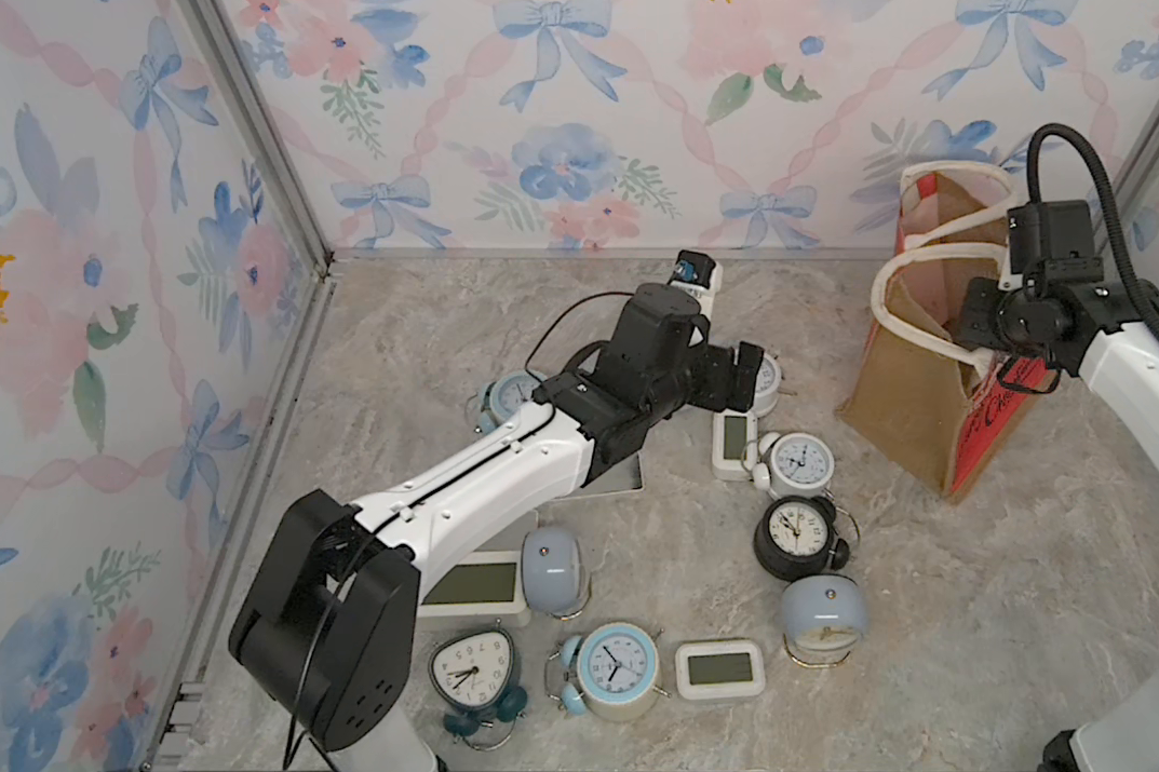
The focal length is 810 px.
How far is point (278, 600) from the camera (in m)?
0.47
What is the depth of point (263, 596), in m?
0.48
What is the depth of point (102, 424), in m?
0.79
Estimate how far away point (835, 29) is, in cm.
99.1
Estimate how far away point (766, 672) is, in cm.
83.8
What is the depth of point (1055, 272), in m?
0.66
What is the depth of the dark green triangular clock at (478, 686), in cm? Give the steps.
Opposite edges: (469, 626), (487, 747)
True span ~ 12.0 cm
Span in pixels = sqrt((487 - 469)**2 + (747 - 626)**2) = 122 px
Depth = focal length * true span / span in pixels = 810 * 12.0 / 122 = 79.7 cm
